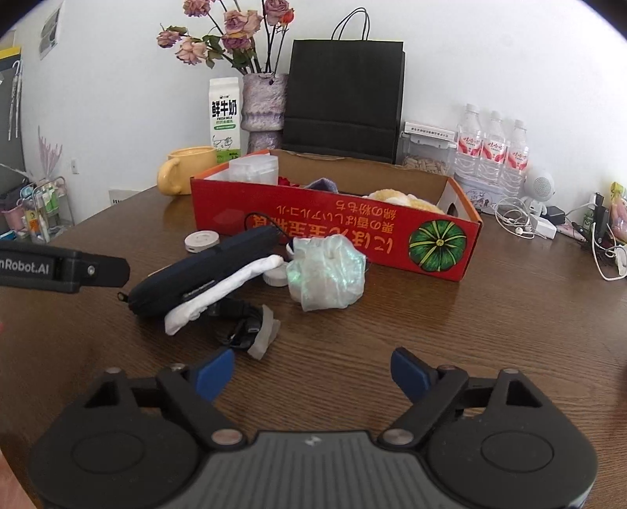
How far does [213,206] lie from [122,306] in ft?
0.521

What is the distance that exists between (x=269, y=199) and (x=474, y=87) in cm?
58.6

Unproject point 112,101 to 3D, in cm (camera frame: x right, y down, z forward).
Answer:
(-84.9, -76.1, 82.3)

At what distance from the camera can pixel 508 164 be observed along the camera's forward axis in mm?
513

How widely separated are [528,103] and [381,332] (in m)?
0.684

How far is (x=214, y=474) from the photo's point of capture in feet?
0.139

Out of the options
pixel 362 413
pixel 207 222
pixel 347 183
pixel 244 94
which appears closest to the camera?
pixel 362 413

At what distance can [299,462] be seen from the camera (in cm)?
4.8

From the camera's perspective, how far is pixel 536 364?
19.0cm

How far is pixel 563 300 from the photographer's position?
272 millimetres

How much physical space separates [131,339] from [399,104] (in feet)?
1.964

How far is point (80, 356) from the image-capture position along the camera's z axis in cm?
17.0

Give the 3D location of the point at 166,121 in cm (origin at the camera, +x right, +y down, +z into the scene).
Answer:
(-51.2, -55.9, 80.5)

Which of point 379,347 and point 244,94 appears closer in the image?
point 379,347

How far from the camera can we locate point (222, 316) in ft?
0.714

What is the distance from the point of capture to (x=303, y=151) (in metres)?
0.616

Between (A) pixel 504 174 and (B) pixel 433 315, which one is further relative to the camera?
(A) pixel 504 174
